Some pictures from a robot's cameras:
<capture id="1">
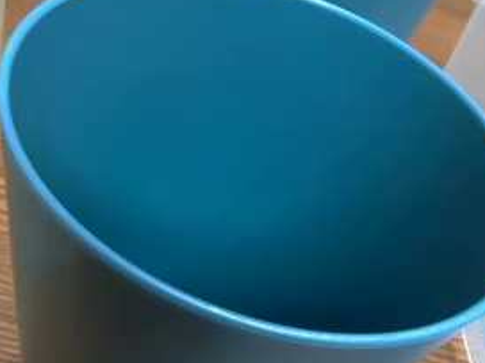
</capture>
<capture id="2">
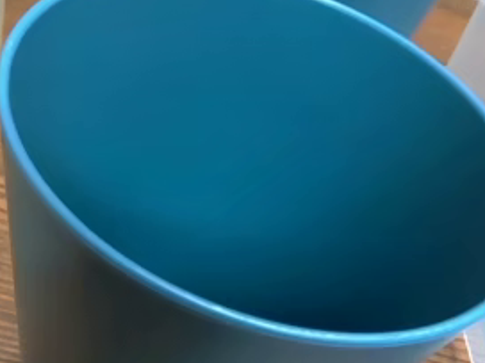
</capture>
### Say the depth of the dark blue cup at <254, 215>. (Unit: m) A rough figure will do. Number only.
0.16

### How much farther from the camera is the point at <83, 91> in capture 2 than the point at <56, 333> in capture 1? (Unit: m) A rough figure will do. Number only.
0.03

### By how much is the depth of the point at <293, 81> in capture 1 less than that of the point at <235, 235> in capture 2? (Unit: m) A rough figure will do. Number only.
0.03

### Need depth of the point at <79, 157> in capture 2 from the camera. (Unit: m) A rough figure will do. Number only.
0.13

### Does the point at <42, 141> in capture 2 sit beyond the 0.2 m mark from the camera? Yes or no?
No

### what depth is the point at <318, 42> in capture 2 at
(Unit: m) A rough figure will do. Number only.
0.13

